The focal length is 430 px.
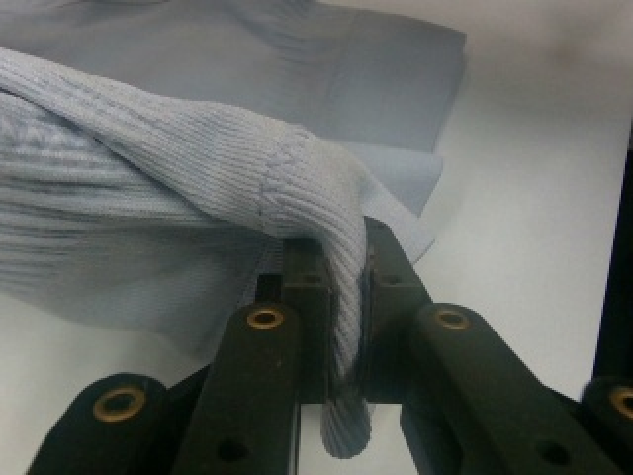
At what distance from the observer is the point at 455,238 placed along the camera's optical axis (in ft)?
0.635

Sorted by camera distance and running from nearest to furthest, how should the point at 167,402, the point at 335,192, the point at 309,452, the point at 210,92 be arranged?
the point at 167,402, the point at 335,192, the point at 309,452, the point at 210,92

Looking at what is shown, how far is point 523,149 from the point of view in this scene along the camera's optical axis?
21.1cm

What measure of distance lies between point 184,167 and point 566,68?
0.218m

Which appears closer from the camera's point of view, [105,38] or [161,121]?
[161,121]

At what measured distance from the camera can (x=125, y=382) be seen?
6.1 cm

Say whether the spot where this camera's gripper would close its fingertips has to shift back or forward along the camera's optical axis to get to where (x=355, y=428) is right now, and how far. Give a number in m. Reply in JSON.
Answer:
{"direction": "back", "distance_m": 0.022}

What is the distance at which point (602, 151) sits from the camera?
0.213 metres

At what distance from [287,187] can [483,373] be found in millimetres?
53

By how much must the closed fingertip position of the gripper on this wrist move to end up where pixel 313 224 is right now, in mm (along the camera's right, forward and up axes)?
(-4, -20, 10)

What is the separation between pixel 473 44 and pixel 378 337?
8.17 inches

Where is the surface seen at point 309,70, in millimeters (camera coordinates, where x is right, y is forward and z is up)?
(-4, 212, 82)

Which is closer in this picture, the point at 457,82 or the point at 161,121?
the point at 161,121

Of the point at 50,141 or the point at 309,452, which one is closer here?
the point at 50,141

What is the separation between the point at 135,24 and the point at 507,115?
19.4cm

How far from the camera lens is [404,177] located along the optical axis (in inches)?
7.65

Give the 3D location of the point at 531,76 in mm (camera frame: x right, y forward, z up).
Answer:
(111, 228, 84)

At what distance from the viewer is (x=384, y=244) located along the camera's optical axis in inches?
3.88

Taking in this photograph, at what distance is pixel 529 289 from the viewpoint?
0.613ft

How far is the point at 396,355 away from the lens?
8.2 centimetres

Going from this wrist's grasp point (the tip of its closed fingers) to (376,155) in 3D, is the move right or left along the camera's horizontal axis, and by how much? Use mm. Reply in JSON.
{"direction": "right", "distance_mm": 24}

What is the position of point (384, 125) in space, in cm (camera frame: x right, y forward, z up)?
(3.2, 20.6, 5.3)

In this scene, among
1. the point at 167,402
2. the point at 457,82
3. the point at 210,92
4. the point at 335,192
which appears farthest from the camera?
the point at 457,82

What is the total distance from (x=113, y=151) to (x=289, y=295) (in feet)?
0.224

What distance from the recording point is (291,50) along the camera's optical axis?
216 mm

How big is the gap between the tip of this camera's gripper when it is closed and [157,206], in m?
0.054
